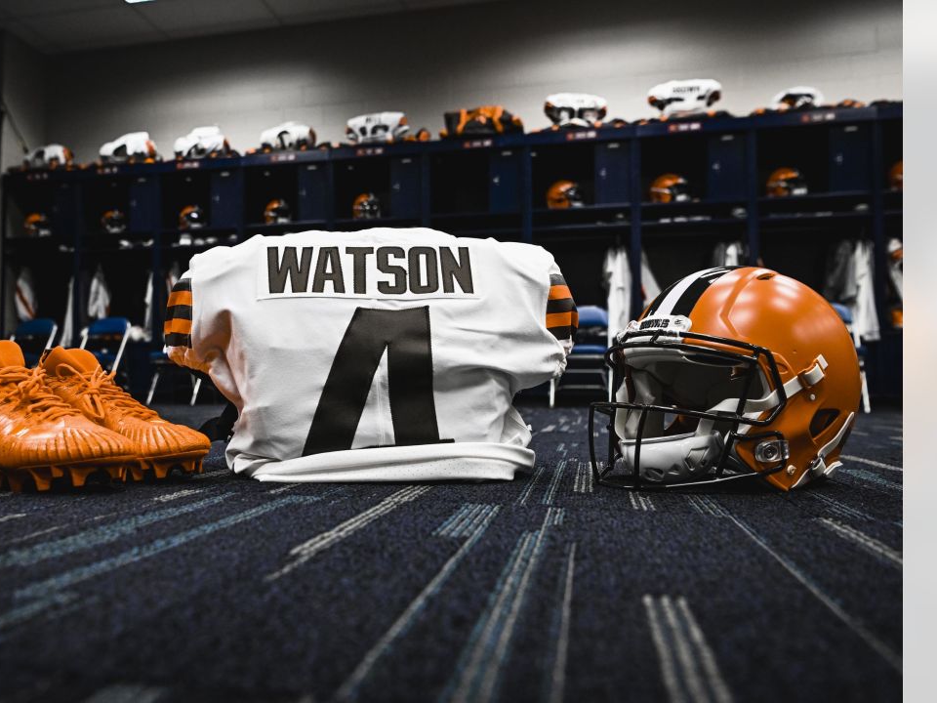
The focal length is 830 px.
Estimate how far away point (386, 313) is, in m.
1.026
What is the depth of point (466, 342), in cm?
102.4
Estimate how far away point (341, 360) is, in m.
1.009
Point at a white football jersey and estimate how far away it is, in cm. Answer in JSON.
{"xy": [374, 351], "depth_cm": 101.3}
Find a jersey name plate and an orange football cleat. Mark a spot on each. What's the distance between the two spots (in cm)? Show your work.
Jersey name plate: pixel (367, 271), depth ≈ 104.9 cm
Orange football cleat: pixel (15, 424), depth ≈ 93.3 cm
Gap in the image plane ≈ 43.7 cm
Depth gap = 104.9 − 93.3 = 11.6 cm
Total distance = √(gap in the image plane² + depth gap²) = √(43.7² + 11.6²) = 45.2 cm
